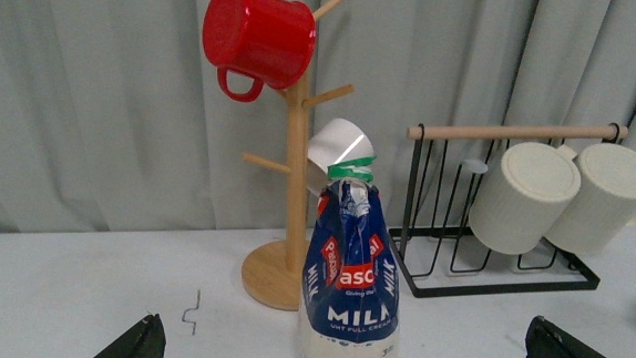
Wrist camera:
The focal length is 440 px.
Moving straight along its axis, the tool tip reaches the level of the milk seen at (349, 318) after 0.135 m.
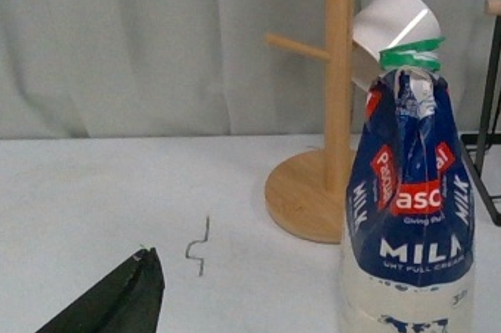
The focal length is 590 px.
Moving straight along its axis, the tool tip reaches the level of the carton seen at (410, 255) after 0.134 m.
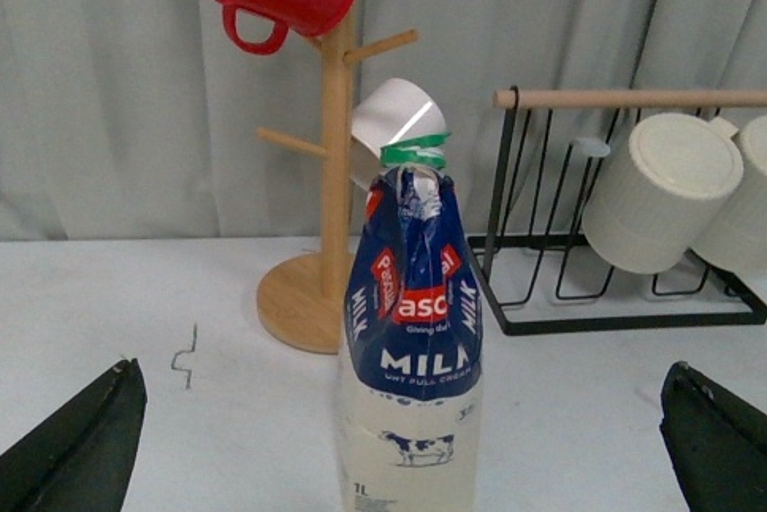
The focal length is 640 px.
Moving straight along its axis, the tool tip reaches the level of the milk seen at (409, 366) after 0.134 m.
